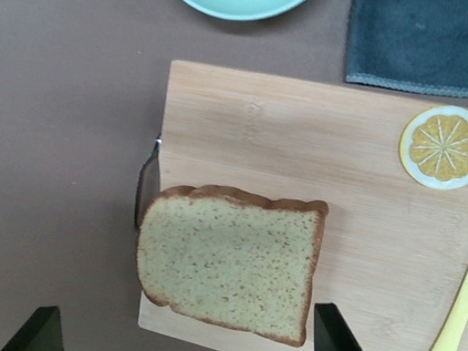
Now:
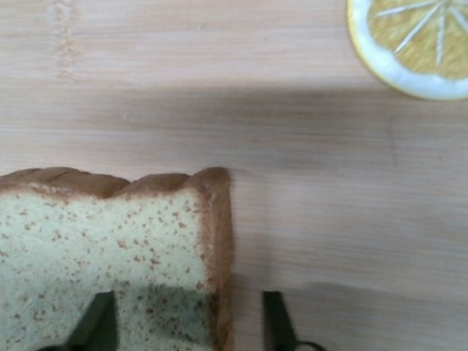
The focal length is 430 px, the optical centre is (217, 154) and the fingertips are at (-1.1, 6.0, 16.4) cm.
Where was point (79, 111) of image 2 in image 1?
[249, 160]
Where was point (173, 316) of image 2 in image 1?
[289, 271]
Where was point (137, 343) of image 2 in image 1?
[265, 284]
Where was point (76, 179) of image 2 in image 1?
[247, 196]
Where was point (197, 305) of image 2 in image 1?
[303, 267]
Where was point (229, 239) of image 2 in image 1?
[322, 237]
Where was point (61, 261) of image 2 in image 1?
[232, 237]
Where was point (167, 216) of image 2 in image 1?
[299, 222]
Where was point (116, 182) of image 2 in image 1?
[266, 200]
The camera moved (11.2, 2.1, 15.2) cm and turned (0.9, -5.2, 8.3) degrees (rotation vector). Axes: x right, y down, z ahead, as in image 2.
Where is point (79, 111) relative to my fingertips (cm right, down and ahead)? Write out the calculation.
Match in image 1: (249, 160)
Lens distortion: small
Without the rotation = (249, 160) rotated by (-0.9, 5.2, -8.3) degrees = (290, 159)
Shift in x = 290 - 79 = 211 px
Pixels from centre = 290 - 217 = 73 px
Depth = (focal length · move right - pixels from centre · move ahead) / shift = (430 · 11.2 - 73 · 15.2) / 211 = (4816 - 1109.6) / 211 = 3706.4 / 211 = 17.6 cm
Right of the camera = (x - centre x) · depth / focal length = (79 - 217) · 17.6 / 430 = -5.6 cm
Down from the camera = (y - centre y) · depth / focal length = (111 - 154) · 17.6 / 430 = -1.8 cm
From the fingertips = (right, down, depth) - fingertips = (-5.6, -1.8, 17.6) - (-1.1, 6.0, 16.4) = (-4.5, -7.8, 1.2) cm
Is that point where the fingertips would close? no
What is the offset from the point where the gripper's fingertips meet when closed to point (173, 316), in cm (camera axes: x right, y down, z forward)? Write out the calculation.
Match in image 1: (289, 271)
Lens distortion: small
Without the rotation = (289, 271) rotated by (-0.9, 5.2, -8.3) degrees = (347, 266)
Shift in x = 347 - 173 = 174 px
Pixels from centre = 347 - 217 = 130 px
Depth = (focal length · move right - pixels from centre · move ahead) / shift = (430 · 11.2 - 130 · 15.2) / 174 = (4816 - 1976) / 174 = 2840 / 174 = 16.3 cm
Right of the camera = (x - centre x) · depth / focal length = (173 - 217) · 16.3 / 430 = -1.7 cm
Down from the camera = (y - centre y) · depth / focal length = (316 - 154) · 16.3 / 430 = 6.1 cm
From the fingertips = (right, down, depth) - fingertips = (-1.7, 6.1, 16.3) - (-1.1, 6.0, 16.4) = (-0.6, 0.1, -0.1) cm
Is that point where the fingertips would close? yes
